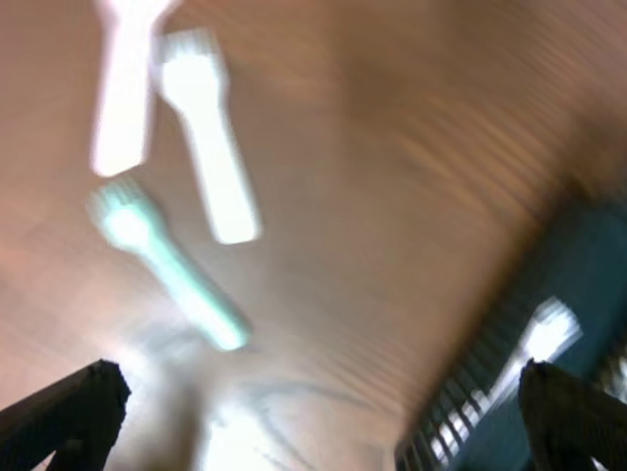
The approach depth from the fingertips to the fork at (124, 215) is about twenty-two centimetres.
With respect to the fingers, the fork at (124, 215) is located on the left.
